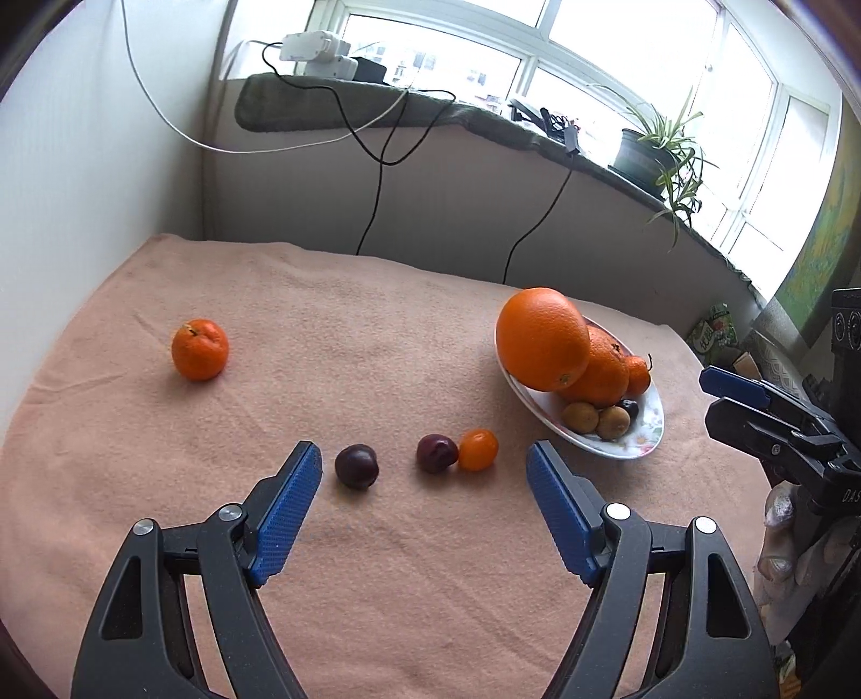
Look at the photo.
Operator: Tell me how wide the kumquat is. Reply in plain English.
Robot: A grasp on the kumquat requires a jaw opening of about 2.5 centimeters.
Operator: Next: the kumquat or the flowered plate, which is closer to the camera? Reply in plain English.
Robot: Of the kumquat and the flowered plate, nearest the camera position is the kumquat.
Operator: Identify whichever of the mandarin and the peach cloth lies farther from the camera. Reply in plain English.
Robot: Between the mandarin and the peach cloth, the more distant from the lens is the mandarin.
